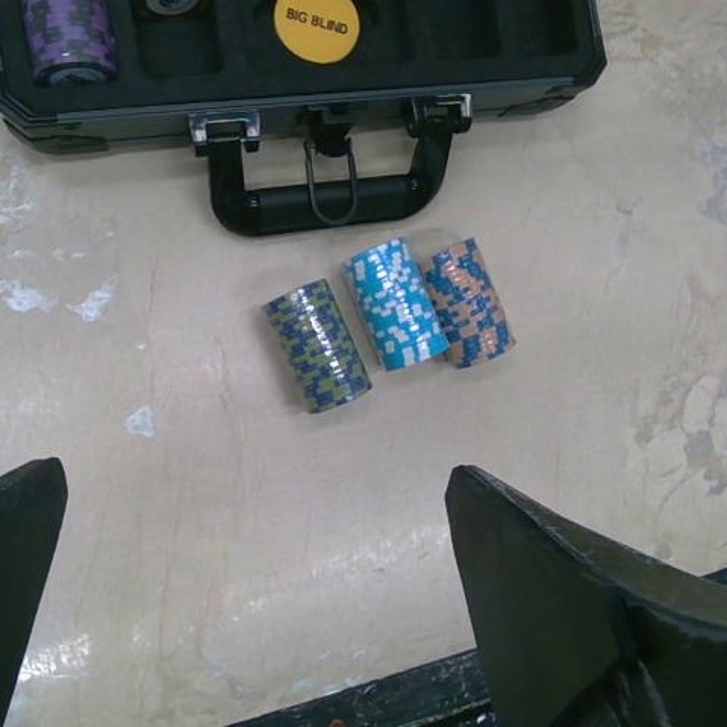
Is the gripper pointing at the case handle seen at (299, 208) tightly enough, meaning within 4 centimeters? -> No
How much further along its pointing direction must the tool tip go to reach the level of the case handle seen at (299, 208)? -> Something like 22.6 centimeters.
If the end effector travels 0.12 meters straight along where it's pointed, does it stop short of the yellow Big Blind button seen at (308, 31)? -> Yes
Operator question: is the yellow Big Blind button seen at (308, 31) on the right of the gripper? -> Yes
